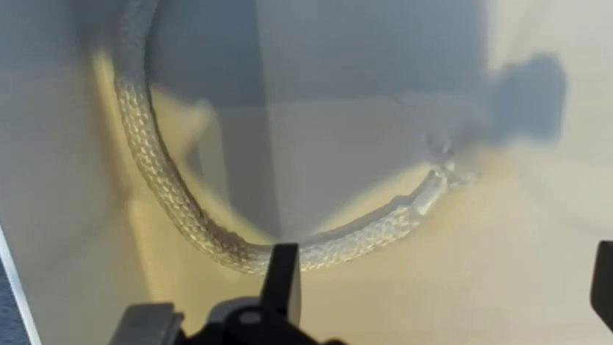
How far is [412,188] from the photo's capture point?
0.278 metres

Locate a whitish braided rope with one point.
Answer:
(360, 240)

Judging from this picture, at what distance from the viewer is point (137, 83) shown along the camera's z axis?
10.57 inches

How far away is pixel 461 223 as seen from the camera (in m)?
0.283

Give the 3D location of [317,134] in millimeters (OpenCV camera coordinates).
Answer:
(6, -19, 273)

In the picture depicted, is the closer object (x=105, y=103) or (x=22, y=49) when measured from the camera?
(x=22, y=49)

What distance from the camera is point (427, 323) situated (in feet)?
1.023

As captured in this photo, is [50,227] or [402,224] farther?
[402,224]

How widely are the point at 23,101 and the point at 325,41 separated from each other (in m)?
0.128

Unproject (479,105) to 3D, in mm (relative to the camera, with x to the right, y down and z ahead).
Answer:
(84, -33, 260)

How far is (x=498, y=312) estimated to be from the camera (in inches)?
11.96

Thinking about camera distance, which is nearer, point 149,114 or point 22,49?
point 22,49

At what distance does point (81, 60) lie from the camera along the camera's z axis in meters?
0.263

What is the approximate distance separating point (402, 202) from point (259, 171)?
0.250 feet

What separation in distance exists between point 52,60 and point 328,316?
0.633ft

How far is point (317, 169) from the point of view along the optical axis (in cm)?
28.0

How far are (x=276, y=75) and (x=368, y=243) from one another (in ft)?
0.330

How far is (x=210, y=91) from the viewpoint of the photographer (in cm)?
27.0
